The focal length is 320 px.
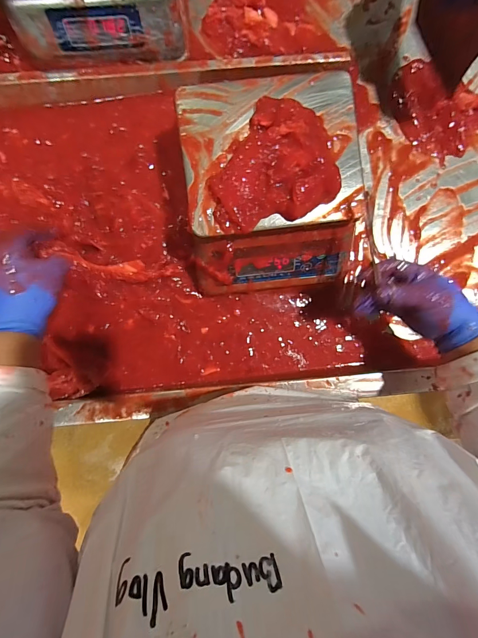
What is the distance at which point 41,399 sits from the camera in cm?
33.8

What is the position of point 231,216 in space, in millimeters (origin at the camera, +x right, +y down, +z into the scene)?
(-9, -128, 399)

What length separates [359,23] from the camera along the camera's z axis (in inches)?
20.90

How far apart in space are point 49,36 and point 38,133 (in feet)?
0.429

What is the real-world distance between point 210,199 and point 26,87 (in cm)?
35.8

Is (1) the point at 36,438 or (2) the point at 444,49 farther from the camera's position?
(2) the point at 444,49

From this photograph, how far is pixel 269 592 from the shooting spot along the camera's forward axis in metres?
0.160

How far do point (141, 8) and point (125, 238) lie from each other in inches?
12.27

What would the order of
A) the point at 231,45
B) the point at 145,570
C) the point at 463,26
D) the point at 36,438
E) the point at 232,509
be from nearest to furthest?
1. the point at 145,570
2. the point at 232,509
3. the point at 36,438
4. the point at 463,26
5. the point at 231,45

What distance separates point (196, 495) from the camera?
204mm

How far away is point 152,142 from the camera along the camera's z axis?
496 millimetres

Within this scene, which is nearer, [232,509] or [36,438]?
[232,509]

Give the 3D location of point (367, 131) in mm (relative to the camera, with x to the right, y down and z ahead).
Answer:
(218, -317, 542)

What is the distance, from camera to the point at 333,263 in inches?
18.80

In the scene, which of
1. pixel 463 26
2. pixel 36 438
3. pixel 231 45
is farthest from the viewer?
pixel 231 45

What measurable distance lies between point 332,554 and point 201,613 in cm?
7.2

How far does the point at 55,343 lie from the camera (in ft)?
1.616

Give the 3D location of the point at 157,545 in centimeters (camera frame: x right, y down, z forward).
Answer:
(-4.5, 12.5, 17.6)

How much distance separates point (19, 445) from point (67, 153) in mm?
437

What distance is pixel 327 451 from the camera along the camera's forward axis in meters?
0.235

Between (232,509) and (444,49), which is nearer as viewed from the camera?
(232,509)

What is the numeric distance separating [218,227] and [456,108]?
1.527 ft

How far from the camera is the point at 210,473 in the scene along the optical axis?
22.1 cm
